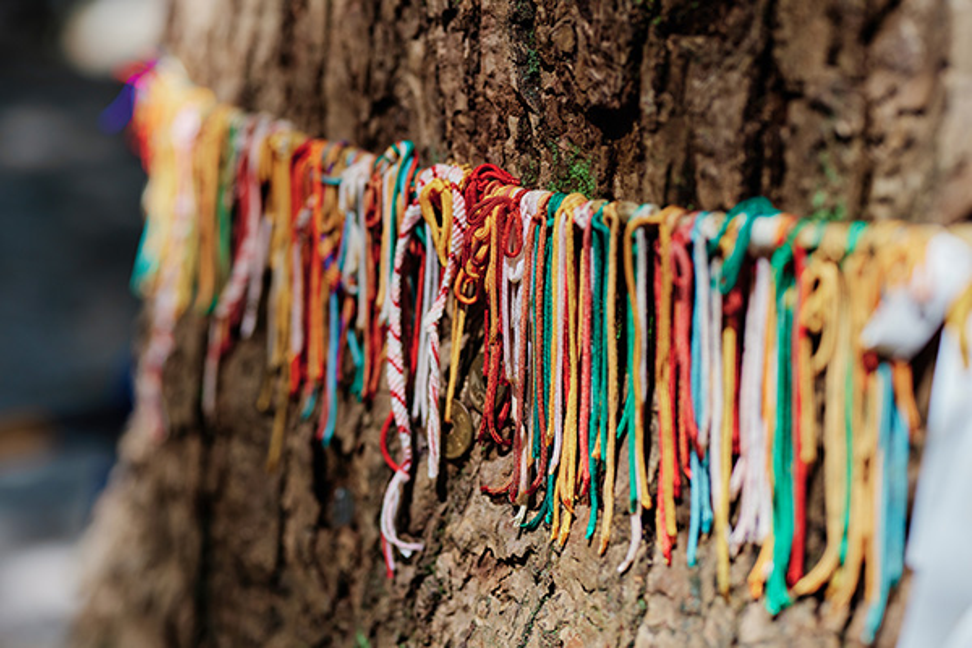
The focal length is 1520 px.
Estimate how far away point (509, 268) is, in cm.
61.1
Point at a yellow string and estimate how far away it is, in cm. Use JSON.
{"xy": [574, 371], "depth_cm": 58.4}
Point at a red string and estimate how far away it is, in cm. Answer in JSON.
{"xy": [796, 434], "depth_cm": 51.9}
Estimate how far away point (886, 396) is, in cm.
49.8
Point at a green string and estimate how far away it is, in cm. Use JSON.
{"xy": [783, 428], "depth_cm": 52.7}
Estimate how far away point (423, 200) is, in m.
0.65
